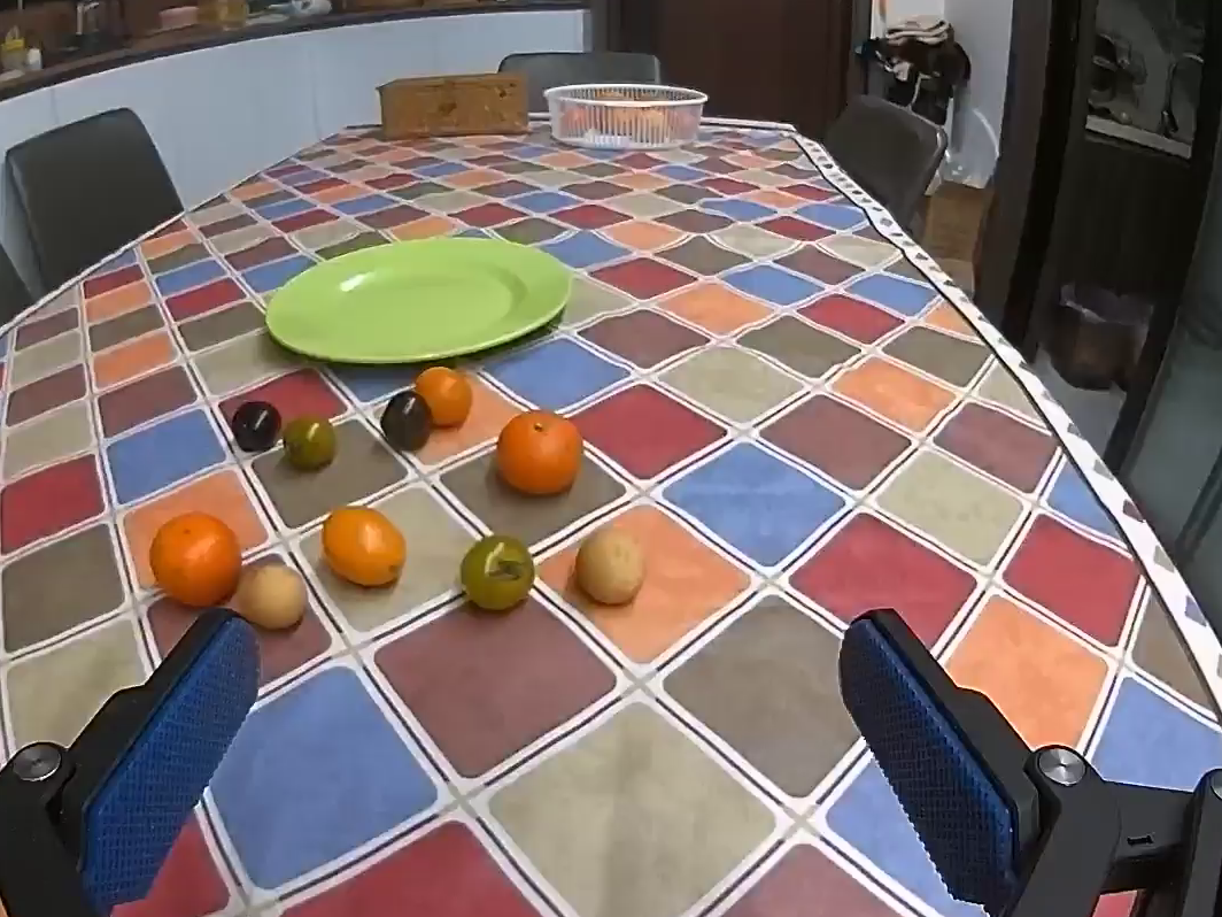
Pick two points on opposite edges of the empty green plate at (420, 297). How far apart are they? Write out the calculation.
Real size ≈ 21.6 cm
Edge pixels: (264, 316), (571, 287)
Size in pixels = sqrt((571 - 264)^2 + (316 - 287)^2) = 308 px
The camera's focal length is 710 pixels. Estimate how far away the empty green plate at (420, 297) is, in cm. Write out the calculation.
Distance = focal length * real size / size in pixels = 710 * 21.6 / 308 = 49.8 cm
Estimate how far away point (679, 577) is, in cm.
27.9
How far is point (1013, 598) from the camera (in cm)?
25.1
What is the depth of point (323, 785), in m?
0.20
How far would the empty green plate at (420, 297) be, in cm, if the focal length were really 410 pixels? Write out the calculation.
Distance = focal length * real size / size in pixels = 410 * 21.6 / 308 = 28.8 cm
